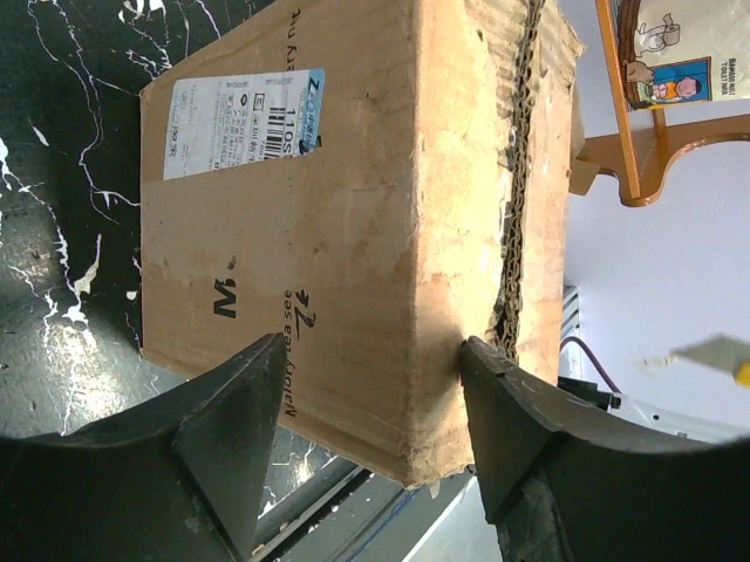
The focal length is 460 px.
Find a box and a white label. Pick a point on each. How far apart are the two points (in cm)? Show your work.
Box: at (358, 246), depth ≈ 13.8 cm
White label: at (230, 122), depth ≈ 18.7 cm
Difference across the image ≈ 7.8 cm
Depth difference = 18.7 - 13.8 = 4.9 cm
Total distance = √(difference across the image² + depth difference²) = √(7.8² + 4.9²) = 9.2 cm
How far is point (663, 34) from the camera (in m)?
0.404
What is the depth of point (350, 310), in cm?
14.0
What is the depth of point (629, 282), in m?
0.766
